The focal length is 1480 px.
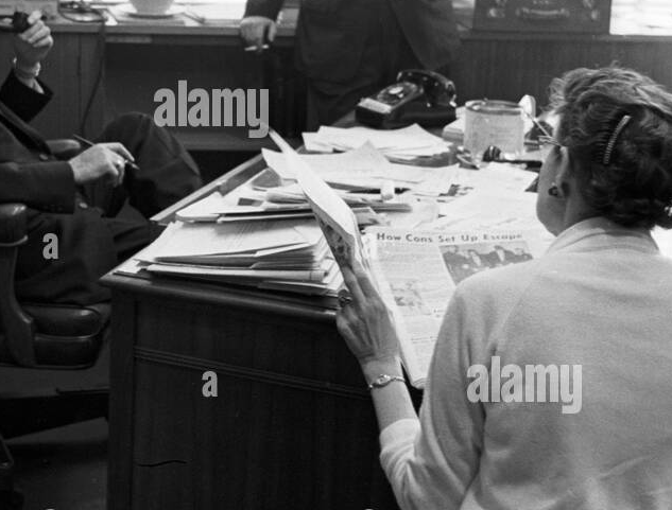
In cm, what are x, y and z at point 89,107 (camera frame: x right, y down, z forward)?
(-84, -50, 499)

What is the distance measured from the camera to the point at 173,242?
2653mm

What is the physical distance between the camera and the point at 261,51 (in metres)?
4.86

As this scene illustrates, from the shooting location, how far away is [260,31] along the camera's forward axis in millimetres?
4710

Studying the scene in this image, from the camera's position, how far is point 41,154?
141 inches

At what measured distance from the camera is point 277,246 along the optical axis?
2.50 meters

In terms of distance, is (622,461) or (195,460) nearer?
(622,461)

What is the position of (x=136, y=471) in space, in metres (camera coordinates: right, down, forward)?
(-0.35, 0.38, 2.62)

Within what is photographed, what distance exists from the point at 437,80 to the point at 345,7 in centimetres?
84

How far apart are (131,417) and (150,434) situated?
0.15ft

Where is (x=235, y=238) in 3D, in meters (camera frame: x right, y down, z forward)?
(-0.18, -0.03, 2.62)

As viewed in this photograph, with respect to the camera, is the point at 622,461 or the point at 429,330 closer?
the point at 622,461

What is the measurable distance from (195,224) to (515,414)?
1.12m

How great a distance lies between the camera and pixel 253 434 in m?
2.54

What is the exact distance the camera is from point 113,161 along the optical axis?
3415 mm

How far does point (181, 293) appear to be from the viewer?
250 centimetres

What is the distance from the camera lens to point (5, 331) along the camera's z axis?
3166 millimetres

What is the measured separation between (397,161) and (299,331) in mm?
1034

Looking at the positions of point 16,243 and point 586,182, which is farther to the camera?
point 16,243

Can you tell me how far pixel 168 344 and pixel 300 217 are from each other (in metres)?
0.33

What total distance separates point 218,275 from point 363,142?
110 centimetres

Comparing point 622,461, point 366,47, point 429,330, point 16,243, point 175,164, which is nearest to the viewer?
point 622,461

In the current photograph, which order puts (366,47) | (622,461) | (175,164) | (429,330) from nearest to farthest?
(622,461)
(429,330)
(175,164)
(366,47)
